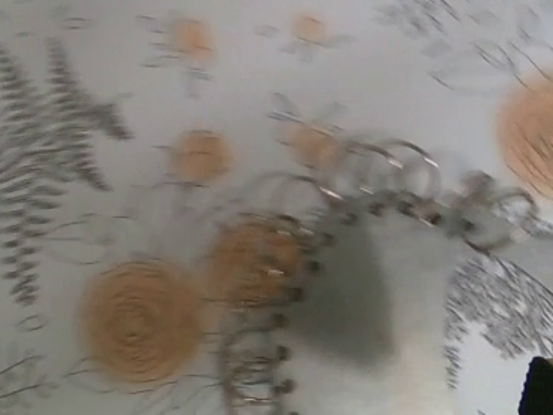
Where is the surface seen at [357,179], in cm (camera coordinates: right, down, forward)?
(2.6, -0.9, 19.1)

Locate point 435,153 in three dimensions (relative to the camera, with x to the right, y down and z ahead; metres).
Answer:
(0.051, -0.018, 0.191)

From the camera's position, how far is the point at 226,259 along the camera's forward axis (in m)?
0.19

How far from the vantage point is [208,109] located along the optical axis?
0.644 ft

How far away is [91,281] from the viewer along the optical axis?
18.9cm

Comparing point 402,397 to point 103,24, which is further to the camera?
point 103,24

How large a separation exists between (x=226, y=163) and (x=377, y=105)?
5.3cm

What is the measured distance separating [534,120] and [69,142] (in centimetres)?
15.4

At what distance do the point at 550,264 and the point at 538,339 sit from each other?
0.02m

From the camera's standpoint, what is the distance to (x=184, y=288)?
0.19 metres

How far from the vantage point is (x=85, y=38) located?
0.20 m

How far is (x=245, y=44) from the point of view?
199 mm

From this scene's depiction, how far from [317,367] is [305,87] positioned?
0.296ft

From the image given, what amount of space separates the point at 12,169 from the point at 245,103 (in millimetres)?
85

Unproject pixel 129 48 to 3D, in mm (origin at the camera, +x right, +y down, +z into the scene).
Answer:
(-52, -57, 201)

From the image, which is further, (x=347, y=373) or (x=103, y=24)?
(x=103, y=24)

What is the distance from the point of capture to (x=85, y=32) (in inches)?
7.97

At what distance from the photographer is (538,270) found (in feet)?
0.60

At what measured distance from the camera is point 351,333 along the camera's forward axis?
18.1cm

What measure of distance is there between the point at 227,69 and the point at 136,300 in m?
0.08
